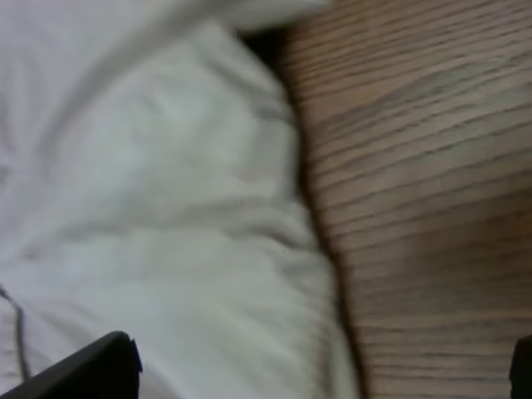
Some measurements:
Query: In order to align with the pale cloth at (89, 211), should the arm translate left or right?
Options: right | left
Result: left
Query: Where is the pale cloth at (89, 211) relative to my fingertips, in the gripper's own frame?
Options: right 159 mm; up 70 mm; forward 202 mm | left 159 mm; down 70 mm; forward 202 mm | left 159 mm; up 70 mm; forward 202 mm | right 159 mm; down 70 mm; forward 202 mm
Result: left 159 mm; down 70 mm; forward 202 mm
